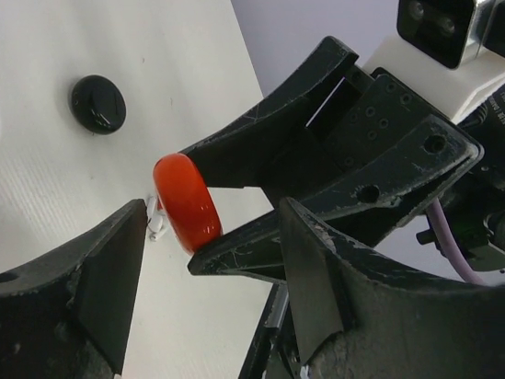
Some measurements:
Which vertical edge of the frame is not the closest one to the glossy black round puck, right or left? Right
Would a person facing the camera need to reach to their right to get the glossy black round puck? Yes
